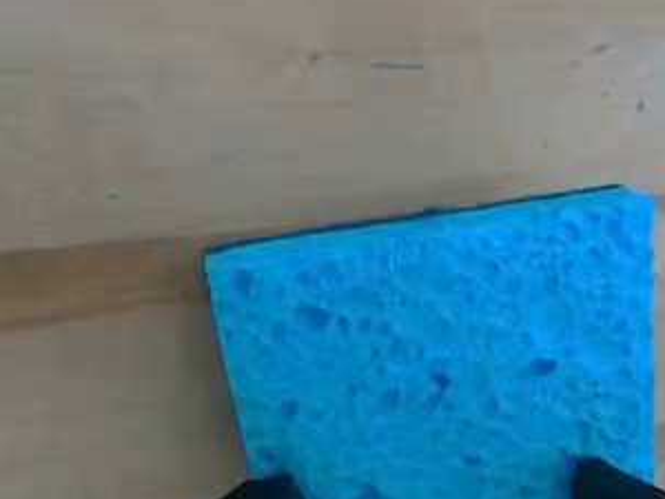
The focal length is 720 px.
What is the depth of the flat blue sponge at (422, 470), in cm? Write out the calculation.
Actual span ≈ 6.2 cm
Opposite edges: (249, 470), (655, 470)
Span in pixels = 655 - 249 = 406 px
Depth = focal length × actual span / span in pixels = 720 × 6.2 / 406 = 11.0 cm
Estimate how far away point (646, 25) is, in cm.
12.6
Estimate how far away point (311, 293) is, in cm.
9.6
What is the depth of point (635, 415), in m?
0.108
